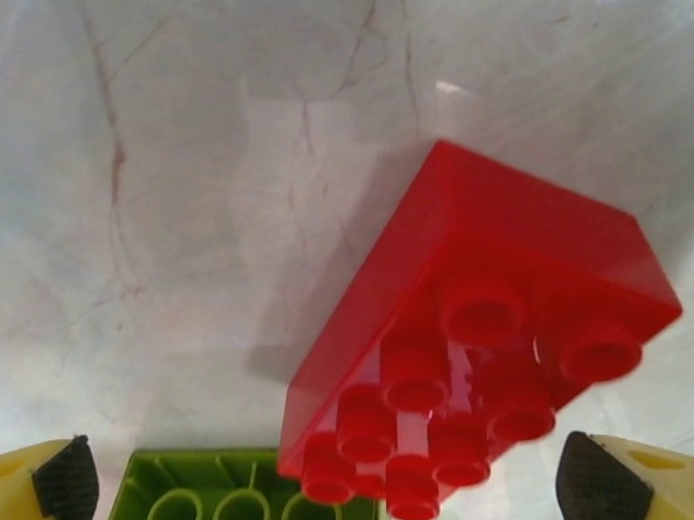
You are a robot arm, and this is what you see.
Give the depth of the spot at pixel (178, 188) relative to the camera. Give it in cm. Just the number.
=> 8.0
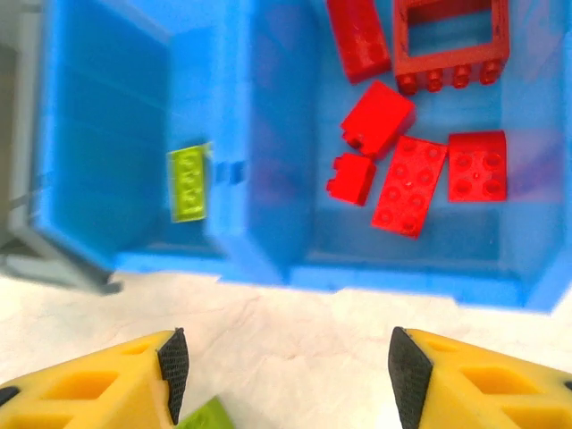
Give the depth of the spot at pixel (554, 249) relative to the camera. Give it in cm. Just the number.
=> 14.0
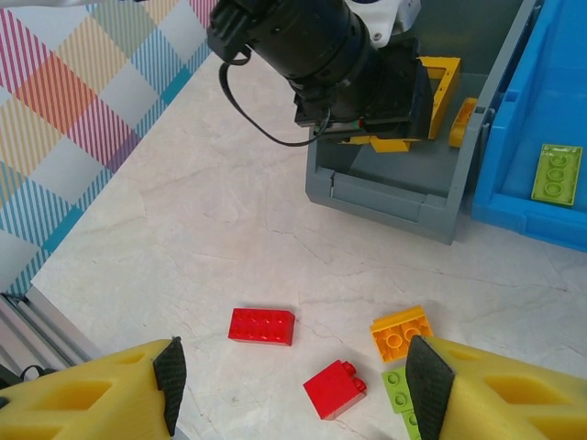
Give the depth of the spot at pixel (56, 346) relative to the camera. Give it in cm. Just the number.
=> 47.3
